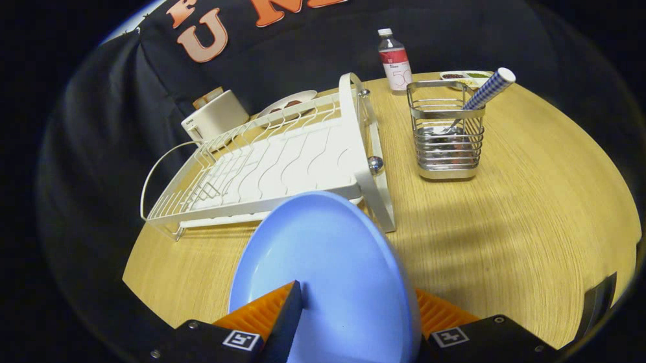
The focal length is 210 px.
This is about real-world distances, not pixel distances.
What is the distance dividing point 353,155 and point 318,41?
66.2 cm

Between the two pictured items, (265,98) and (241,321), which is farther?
(265,98)

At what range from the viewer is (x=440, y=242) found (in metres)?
0.15

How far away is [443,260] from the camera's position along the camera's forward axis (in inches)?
5.56

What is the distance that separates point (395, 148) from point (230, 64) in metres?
0.78

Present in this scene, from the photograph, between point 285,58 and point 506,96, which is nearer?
point 506,96

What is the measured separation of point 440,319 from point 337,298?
6.5 centimetres

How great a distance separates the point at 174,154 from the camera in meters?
0.87

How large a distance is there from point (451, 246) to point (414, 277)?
44mm

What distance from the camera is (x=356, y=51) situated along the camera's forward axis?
0.56m

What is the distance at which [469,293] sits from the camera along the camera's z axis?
10.9 centimetres

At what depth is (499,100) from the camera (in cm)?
27.6

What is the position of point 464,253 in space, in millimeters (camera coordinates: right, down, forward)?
(115, 66, 136)

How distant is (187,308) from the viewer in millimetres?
188

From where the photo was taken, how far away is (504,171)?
0.558 ft

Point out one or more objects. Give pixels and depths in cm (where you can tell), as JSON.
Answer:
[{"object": "light blue plate", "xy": [336, 281]}, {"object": "metal wire basket", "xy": [445, 129]}, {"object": "wooden table", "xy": [538, 216]}, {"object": "white container", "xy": [215, 116], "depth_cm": 53.0}, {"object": "white wire dish rack", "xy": [285, 158]}, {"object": "red label", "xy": [395, 58], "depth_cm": 33.9}]

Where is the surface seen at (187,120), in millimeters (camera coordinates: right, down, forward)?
(-392, -210, 499)
